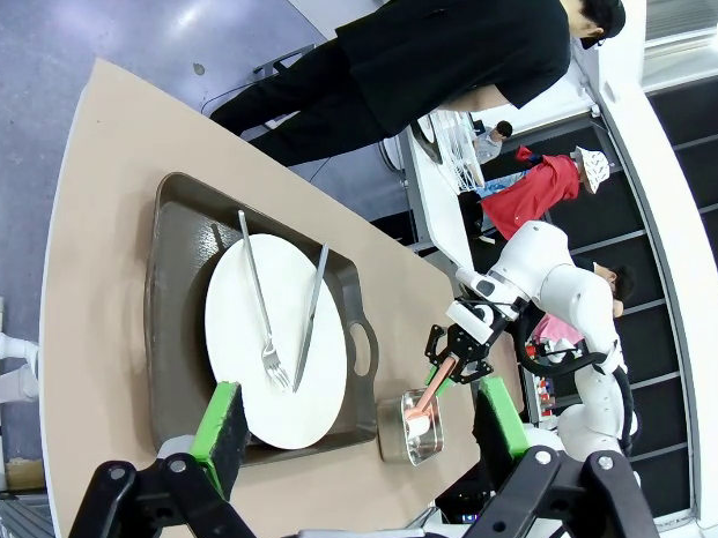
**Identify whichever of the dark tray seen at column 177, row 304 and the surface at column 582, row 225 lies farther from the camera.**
The surface at column 582, row 225 is deeper.

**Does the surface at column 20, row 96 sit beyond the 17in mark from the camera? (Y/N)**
Y

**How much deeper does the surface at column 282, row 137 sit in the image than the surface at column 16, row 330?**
18.6in farther.

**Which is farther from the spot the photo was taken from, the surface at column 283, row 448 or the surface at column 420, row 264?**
It's the surface at column 420, row 264.

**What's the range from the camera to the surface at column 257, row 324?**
18.0in, roughly.

